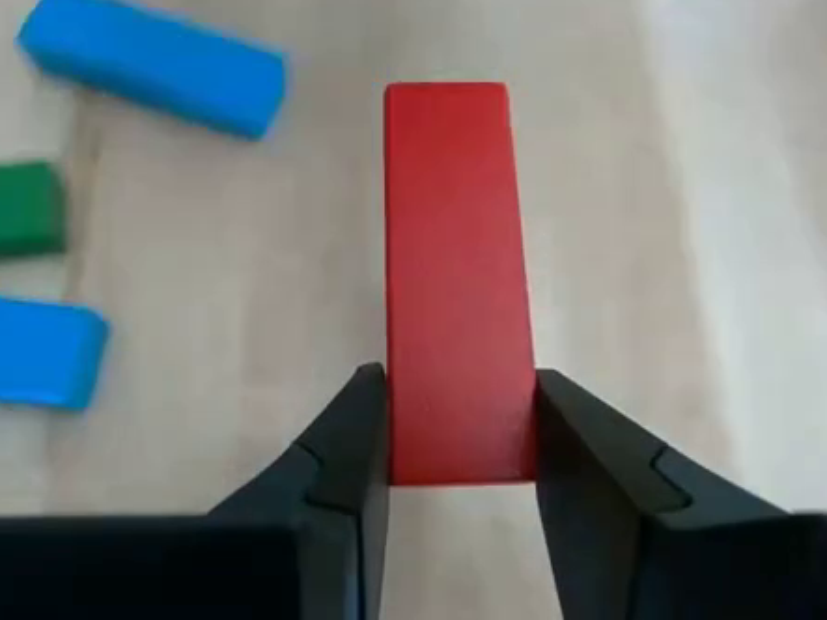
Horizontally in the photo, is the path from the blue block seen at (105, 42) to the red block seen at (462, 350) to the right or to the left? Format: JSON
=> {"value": "right"}
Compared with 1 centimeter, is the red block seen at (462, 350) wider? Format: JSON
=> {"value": true}
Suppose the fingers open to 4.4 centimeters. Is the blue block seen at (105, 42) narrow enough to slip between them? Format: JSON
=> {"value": true}
